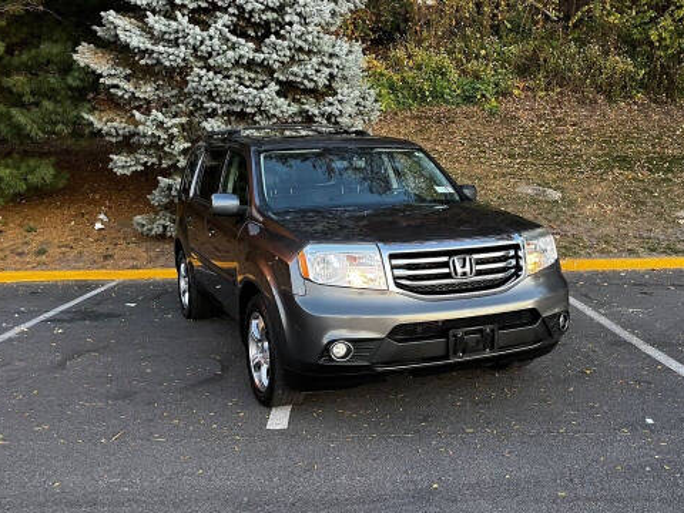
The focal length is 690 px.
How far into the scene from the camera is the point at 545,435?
3926mm

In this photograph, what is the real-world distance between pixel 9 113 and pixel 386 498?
8971 millimetres

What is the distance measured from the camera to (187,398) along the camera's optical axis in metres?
4.66

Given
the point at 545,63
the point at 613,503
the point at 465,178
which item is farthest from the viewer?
the point at 545,63

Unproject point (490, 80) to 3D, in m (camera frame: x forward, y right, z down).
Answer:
(16.81, 3.64, -4.30)

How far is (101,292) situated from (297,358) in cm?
495

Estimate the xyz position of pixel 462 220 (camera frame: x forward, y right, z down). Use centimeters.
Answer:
(432, 76, -23)

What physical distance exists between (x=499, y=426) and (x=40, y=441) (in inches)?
106

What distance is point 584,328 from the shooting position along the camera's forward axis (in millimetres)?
6057

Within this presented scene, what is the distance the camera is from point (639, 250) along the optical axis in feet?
30.2

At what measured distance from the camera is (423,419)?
13.8 ft

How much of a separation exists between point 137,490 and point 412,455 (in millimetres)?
1437

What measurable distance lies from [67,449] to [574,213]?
864cm

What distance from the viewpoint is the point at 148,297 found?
777cm

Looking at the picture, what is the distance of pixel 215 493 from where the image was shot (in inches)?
133

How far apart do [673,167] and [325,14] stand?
7449mm

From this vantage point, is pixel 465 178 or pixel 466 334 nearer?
pixel 466 334

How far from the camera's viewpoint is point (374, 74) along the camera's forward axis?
54.5 feet

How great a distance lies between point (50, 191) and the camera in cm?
1199

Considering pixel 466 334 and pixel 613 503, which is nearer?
pixel 613 503

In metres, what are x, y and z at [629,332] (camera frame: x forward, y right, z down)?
(5.91, 2.47, 0.66)

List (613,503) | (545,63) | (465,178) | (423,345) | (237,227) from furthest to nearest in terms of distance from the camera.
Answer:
1. (545,63)
2. (465,178)
3. (237,227)
4. (423,345)
5. (613,503)

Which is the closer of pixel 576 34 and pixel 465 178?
pixel 465 178
